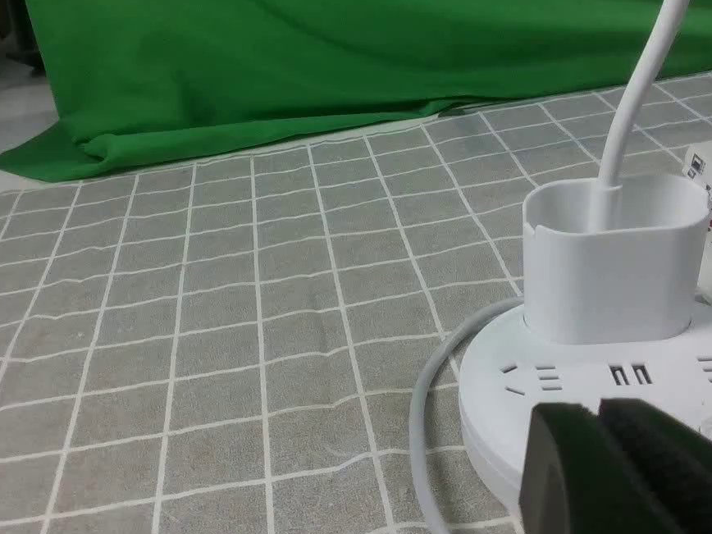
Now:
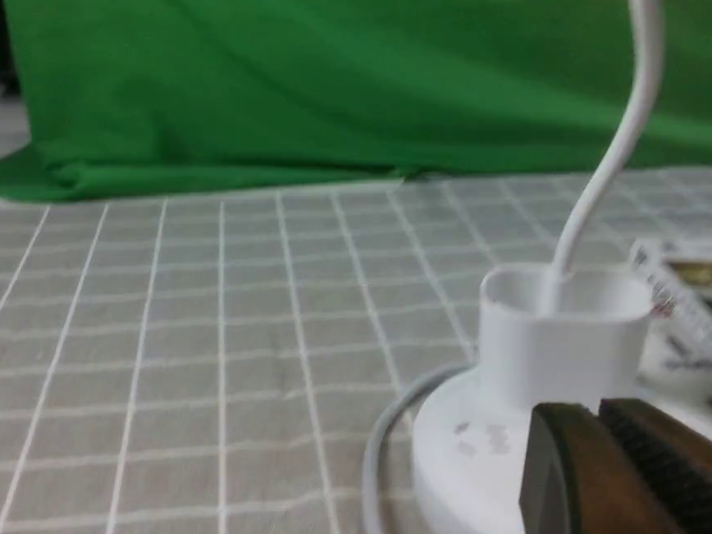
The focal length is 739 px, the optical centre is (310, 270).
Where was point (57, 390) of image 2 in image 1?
[98, 370]
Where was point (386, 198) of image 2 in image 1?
[421, 136]
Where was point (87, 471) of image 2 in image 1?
[131, 451]
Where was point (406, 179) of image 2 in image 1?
[440, 114]
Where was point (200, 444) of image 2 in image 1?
[243, 413]
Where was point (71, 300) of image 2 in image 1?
[108, 275]
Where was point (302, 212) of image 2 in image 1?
[334, 160]
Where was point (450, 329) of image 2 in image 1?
[495, 266]
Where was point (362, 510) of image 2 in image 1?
[411, 468]
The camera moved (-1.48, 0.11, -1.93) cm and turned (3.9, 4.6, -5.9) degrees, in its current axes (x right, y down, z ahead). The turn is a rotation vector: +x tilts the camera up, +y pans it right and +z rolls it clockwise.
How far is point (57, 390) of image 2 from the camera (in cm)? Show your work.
Match in image 1: (98, 370)
Lens distortion: small
With the camera's turn undone = (98, 370) rotated by (-3.9, -4.6, 5.9) degrees = (17, 399)
Parallax in x = 17 - 57 = -40 px
Pixels from centre = 17 - 310 = -293 px
Depth = (focal length * move right - pixels from centre * move ahead) / parallax = (739 * (-1.48) - (-293) * (-1.93)) / (-40) = (-1093.72 - 565.49) / (-40) = -1659.21 / (-40) = 41.5 cm
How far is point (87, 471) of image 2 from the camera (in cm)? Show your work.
Match in image 1: (131, 451)
Lens distortion: small
With the camera's turn undone = (131, 451) rotated by (-3.9, -4.6, 5.9) degrees = (42, 487)
Parallax in x = 42 - 87 = -45 px
Pixels from centre = 42 - 310 = -268 px
Depth = (focal length * move right - pixels from centre * move ahead) / parallax = (739 * (-1.48) - (-268) * (-1.93)) / (-45) = (-1093.72 - 517.24) / (-45) = -1610.96 / (-45) = 35.8 cm
